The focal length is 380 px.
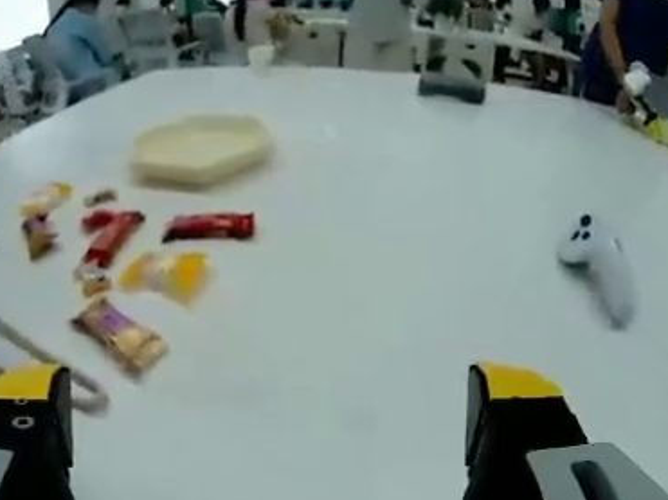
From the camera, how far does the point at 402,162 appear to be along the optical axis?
0.528m

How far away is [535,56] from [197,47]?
3.216 metres

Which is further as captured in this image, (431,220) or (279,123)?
(279,123)

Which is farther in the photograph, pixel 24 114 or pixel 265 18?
pixel 24 114

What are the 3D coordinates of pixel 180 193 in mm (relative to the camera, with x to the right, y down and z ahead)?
(-187, -67, 437)

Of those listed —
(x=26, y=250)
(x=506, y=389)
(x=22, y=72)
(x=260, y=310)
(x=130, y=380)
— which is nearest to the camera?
(x=506, y=389)

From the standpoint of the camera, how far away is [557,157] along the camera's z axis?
1.881ft

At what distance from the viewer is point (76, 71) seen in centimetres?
157.2

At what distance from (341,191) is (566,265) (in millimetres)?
275

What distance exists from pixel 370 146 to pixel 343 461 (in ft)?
1.535

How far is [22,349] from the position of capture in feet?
0.739

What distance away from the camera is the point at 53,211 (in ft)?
1.267

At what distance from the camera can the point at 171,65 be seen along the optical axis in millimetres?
2190

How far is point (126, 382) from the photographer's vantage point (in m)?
0.227

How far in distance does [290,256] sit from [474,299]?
0.561 feet

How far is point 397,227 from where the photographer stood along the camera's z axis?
15.63 inches

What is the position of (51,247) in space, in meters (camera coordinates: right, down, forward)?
(-0.302, 0.008, 0.331)

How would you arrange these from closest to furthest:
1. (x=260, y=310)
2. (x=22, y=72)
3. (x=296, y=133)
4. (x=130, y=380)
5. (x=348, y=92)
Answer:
(x=130, y=380) → (x=260, y=310) → (x=296, y=133) → (x=348, y=92) → (x=22, y=72)

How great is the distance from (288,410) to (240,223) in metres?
0.204

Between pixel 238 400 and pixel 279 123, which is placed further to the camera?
pixel 279 123

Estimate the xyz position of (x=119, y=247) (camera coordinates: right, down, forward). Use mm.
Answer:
(-214, 3, 341)

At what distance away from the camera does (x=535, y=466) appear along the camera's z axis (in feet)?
0.210

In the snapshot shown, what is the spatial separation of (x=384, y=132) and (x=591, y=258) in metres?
0.409
